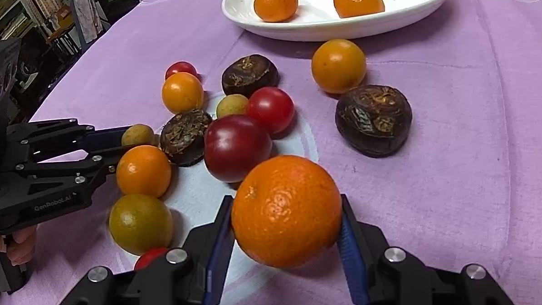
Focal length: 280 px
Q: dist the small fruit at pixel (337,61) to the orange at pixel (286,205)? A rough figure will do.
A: I get 4 in.
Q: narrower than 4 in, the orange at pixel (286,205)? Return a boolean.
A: true
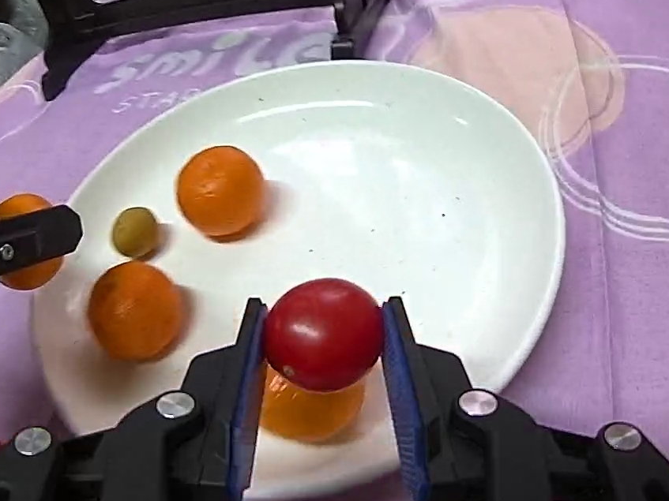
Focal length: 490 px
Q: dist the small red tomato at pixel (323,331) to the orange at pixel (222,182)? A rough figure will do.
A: I get 5 in.
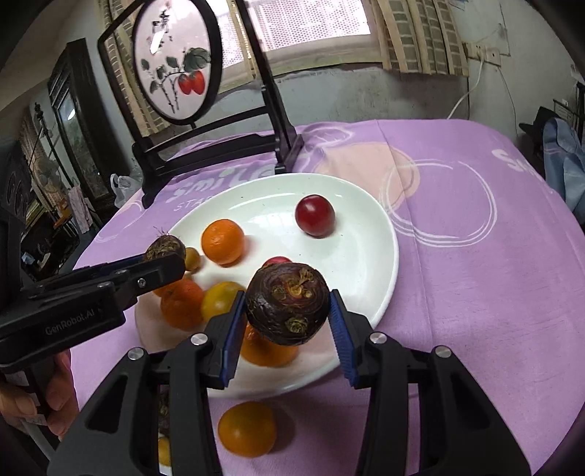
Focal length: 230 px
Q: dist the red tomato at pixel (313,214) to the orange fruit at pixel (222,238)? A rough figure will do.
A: I get 4 in.
